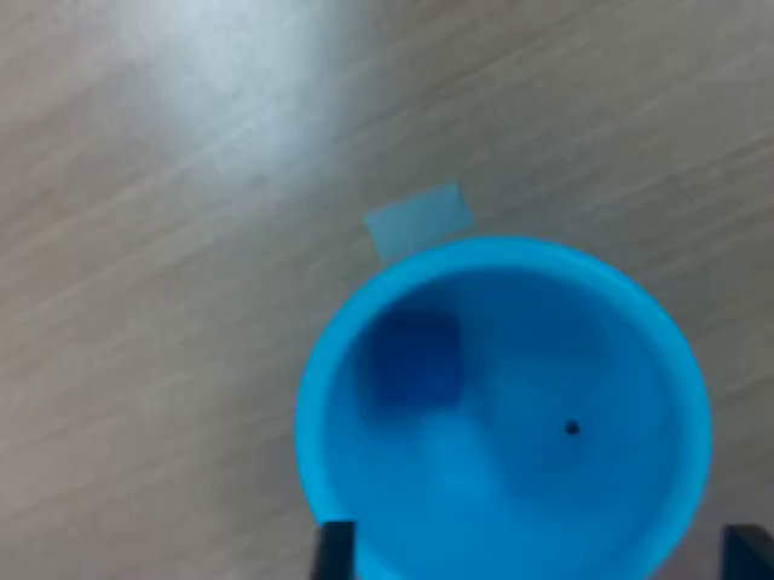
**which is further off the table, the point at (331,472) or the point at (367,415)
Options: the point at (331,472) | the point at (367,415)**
the point at (331,472)

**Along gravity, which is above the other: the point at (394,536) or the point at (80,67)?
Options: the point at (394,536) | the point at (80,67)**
the point at (394,536)

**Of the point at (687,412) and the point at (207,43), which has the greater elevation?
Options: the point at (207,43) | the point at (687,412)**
the point at (687,412)

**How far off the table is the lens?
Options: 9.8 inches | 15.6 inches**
9.8 inches

